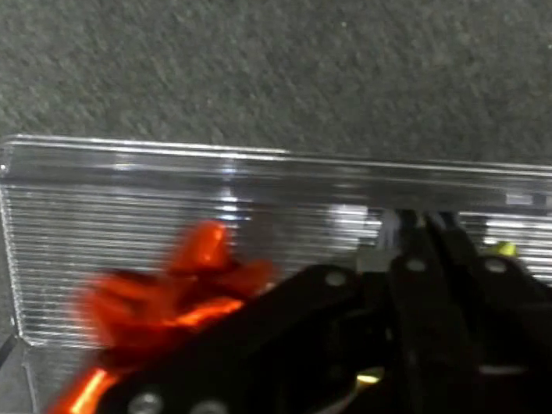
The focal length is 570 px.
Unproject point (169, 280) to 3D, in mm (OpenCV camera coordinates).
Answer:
(-34, 23, 187)

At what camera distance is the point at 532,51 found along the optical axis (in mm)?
167

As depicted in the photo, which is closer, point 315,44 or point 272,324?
point 272,324

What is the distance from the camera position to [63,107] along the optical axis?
0.623 ft

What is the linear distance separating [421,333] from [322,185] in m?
0.096

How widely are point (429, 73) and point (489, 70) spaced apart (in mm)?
19

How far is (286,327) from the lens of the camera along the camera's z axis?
0.104 m

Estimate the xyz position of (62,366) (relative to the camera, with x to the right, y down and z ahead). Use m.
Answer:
(-0.079, 0.059, 0.223)

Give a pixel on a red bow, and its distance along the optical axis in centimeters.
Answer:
(135, 310), 17.8 centimeters

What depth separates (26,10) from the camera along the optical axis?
0.179 meters

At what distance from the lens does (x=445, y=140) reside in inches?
7.15

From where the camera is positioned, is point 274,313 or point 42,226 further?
point 42,226

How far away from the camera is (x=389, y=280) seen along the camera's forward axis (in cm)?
12.1

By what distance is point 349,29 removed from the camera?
171mm

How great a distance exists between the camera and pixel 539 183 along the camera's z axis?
181 millimetres

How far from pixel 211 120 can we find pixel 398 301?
0.336ft

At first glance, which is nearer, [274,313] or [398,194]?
[274,313]

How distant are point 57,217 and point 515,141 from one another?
0.154 meters
